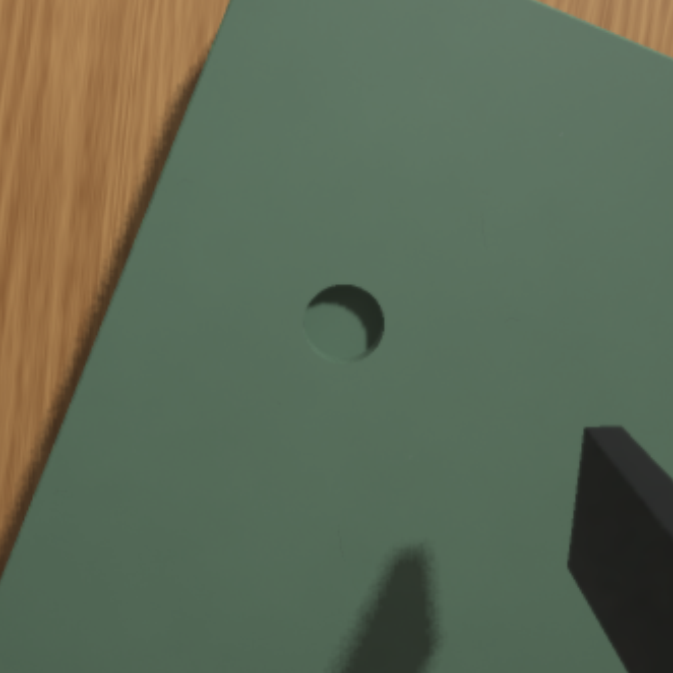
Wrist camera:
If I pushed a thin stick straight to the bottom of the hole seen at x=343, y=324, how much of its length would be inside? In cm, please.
0.4 cm
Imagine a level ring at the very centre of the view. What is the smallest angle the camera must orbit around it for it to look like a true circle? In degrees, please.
12°
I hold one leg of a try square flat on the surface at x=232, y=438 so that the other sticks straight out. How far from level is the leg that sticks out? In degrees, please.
90°
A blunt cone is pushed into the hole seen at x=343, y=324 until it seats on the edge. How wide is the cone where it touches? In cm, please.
1.4 cm
